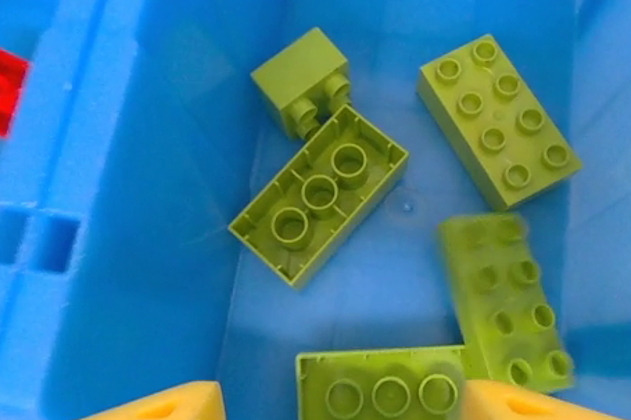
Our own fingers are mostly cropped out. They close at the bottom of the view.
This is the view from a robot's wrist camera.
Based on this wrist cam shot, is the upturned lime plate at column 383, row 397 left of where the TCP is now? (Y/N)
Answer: N
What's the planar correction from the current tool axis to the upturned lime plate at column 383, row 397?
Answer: right 1.6 centimetres / down 6.7 centimetres
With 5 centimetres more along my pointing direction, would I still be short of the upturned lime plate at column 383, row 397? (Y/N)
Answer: Y
